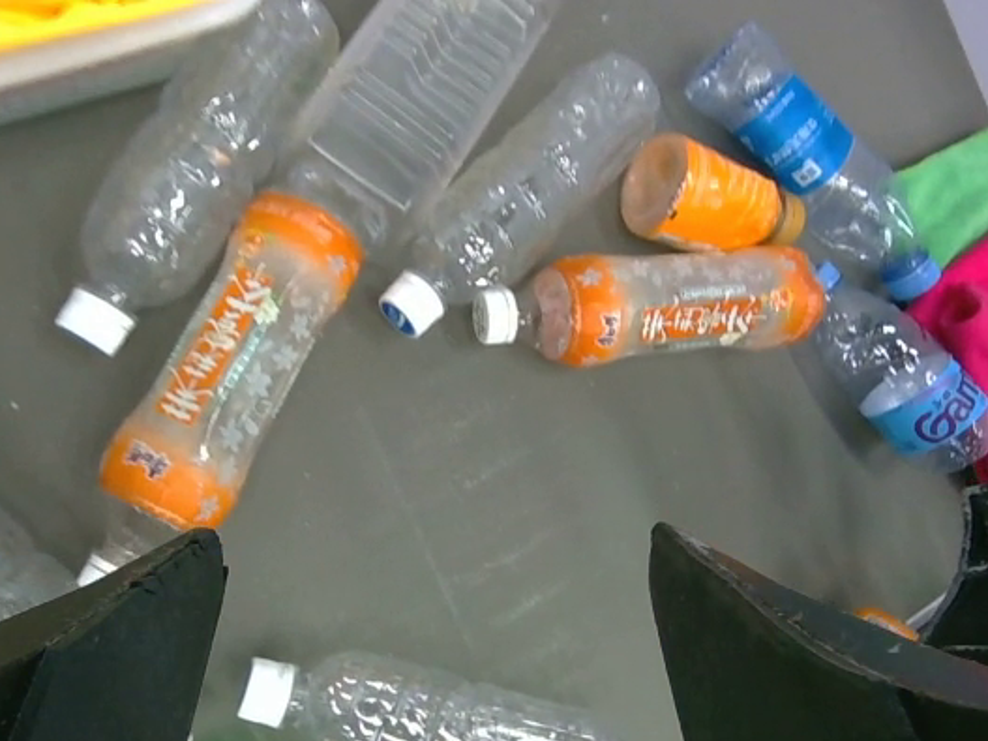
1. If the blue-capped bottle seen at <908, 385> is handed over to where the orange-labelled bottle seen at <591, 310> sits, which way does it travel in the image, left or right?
Left.
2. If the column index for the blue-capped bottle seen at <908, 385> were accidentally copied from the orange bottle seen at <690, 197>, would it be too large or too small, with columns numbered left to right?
Too small.
